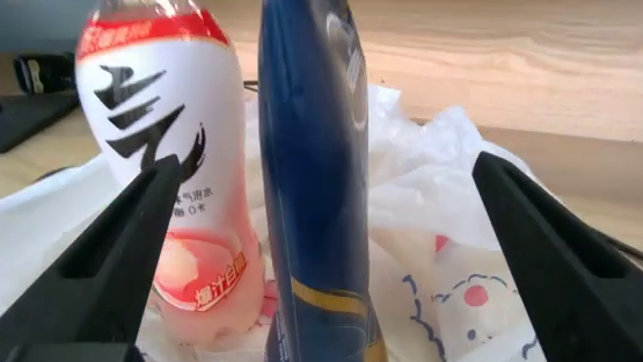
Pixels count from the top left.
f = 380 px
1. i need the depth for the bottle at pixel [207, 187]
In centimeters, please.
I'd say 12.7 centimeters.
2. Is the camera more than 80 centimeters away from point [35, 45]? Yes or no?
no
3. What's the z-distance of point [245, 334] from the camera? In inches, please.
Around 6.9 inches.
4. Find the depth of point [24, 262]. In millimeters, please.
I'd say 185 millimeters.
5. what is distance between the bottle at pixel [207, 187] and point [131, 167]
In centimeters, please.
The distance is about 2.5 centimeters.
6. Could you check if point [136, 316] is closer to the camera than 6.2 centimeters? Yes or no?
no
